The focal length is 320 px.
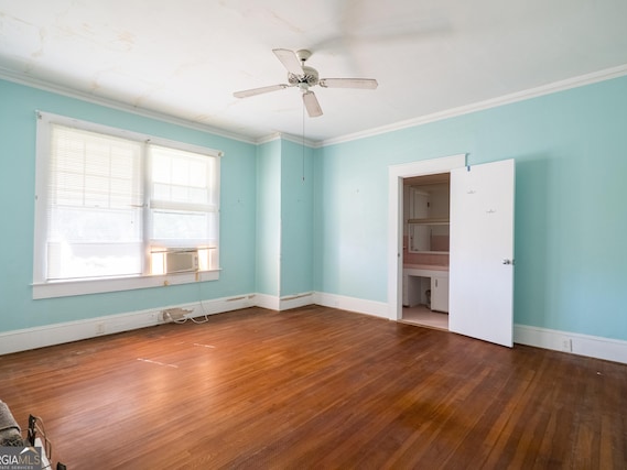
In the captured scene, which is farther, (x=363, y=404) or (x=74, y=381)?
(x=74, y=381)

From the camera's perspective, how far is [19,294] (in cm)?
354

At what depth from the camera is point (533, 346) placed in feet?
11.8

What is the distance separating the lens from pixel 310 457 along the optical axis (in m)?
1.85

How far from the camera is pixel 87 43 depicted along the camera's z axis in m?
2.91

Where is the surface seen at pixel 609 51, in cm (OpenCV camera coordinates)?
(272, -169, 284)

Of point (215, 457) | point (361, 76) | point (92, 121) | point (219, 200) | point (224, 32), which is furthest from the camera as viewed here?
point (219, 200)

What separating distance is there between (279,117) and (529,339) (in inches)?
170

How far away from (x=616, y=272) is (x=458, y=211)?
1.65m

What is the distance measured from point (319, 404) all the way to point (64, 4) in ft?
11.6

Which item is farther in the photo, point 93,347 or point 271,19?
point 93,347

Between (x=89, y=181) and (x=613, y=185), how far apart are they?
19.2ft

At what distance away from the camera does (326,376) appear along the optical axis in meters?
2.89

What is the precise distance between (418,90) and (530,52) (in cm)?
113

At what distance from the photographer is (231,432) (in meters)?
2.10

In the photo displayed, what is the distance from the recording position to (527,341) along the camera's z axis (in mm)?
3628

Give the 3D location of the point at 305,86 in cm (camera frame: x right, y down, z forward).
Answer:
(-7, -144, 309)

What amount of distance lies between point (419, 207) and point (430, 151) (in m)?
1.78

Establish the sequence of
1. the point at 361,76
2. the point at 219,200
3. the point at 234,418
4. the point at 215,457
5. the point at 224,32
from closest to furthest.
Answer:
the point at 215,457 < the point at 234,418 < the point at 224,32 < the point at 361,76 < the point at 219,200

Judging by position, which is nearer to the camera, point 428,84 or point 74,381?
point 74,381

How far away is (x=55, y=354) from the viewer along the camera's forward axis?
3458 mm

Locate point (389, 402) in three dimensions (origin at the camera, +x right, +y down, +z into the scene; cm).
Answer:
(59, 129, 244)

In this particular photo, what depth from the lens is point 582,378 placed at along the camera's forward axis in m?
2.80
